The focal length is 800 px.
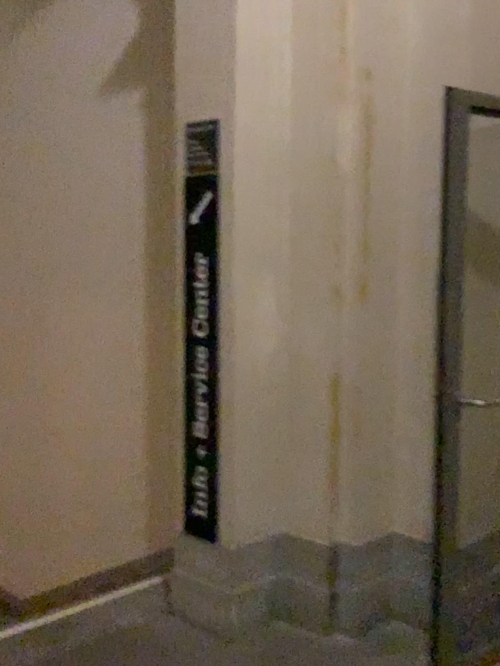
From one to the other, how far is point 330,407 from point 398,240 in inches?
28.9

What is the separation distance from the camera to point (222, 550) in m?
3.34

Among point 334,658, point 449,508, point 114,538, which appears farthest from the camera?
point 114,538

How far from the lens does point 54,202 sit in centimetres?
463

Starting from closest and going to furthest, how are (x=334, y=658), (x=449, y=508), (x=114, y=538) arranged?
(x=449, y=508)
(x=334, y=658)
(x=114, y=538)

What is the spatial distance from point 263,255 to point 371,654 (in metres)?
1.63

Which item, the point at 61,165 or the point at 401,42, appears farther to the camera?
the point at 61,165

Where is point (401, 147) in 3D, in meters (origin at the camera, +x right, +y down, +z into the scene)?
(0.60, -0.74, 3.16)

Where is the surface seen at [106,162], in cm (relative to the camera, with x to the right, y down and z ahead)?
(-77, -92, 434)

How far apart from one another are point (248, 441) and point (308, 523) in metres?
0.43

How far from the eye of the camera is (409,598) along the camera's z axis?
3.38 meters

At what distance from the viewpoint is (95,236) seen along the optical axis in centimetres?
444

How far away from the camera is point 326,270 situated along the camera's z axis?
3217mm

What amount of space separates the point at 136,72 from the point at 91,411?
6.08 ft

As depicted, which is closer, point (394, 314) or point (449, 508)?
point (449, 508)

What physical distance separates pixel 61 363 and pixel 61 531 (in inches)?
39.0

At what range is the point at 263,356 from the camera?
3313 mm

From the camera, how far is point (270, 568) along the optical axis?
3.41m

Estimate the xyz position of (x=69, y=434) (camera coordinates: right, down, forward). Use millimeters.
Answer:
(-1037, 582, 4683)

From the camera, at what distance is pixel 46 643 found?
3.25 meters

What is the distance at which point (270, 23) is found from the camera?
317 centimetres

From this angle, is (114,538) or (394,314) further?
(114,538)

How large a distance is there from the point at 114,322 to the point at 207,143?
1487mm
